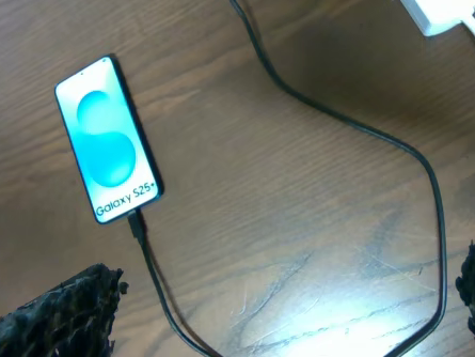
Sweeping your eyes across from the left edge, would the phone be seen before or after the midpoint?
before
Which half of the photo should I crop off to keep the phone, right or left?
right
